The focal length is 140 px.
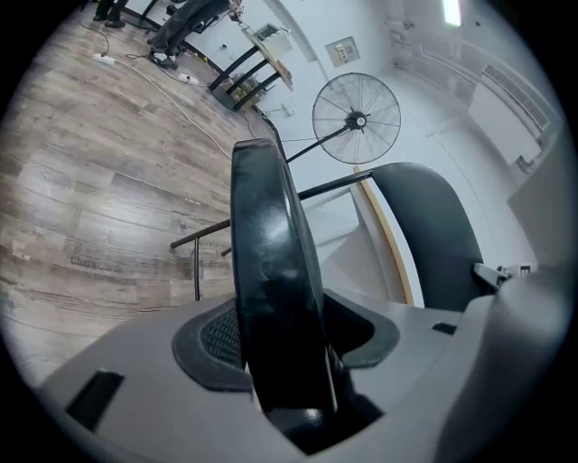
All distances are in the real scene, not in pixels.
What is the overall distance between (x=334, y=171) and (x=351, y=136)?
0.715 meters

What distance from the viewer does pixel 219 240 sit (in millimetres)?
713

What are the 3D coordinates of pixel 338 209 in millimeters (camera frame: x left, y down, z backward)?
(-616, -226, -1589)

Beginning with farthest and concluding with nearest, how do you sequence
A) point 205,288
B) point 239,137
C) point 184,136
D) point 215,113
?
point 239,137, point 215,113, point 184,136, point 205,288

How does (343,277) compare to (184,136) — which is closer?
(184,136)

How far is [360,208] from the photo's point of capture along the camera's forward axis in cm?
54.4

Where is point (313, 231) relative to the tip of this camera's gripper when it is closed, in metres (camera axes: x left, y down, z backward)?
(-0.323, -0.014, -1.578)

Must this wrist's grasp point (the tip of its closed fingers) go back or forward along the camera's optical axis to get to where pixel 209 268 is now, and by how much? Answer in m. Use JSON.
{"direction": "forward", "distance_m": 0.490}

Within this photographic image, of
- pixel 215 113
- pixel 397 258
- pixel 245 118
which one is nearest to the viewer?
pixel 397 258

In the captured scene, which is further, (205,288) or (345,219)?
(345,219)

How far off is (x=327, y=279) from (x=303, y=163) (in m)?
1.737

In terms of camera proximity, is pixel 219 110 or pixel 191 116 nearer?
pixel 191 116

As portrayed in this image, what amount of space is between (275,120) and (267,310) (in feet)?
11.160

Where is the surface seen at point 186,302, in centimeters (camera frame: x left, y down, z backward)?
(41.7, 30.8, -44.5)

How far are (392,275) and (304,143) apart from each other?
2.380 m

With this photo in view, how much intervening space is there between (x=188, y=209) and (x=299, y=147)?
2.165 meters

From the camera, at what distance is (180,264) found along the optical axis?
48.5cm

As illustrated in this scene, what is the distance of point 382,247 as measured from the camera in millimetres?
457

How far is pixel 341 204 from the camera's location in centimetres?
157.8

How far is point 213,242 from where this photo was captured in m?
0.676

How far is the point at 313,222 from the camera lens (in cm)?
171.3

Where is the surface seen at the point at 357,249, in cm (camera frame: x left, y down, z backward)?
(-75.4, 23.0, -137.1)

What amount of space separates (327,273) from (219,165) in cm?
149.5

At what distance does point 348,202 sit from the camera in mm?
1544

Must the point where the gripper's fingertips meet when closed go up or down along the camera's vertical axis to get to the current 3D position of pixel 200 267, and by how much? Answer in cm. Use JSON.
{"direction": "down", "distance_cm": 13.1}

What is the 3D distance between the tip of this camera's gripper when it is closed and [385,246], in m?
0.495

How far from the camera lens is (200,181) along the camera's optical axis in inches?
28.47
